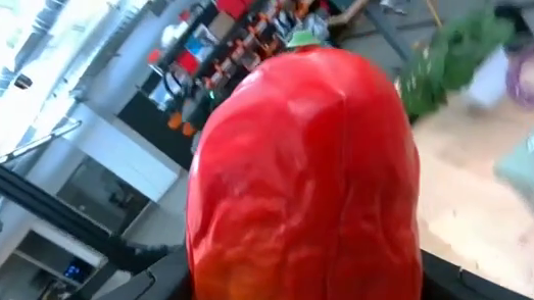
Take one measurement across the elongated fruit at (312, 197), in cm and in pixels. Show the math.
Actual size ≈ 4.8 cm
Opposite edges: (187, 197), (417, 197)
Apparent size = 417 - 187 = 230 px
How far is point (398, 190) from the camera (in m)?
0.06
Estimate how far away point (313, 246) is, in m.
0.06
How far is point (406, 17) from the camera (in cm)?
320.8
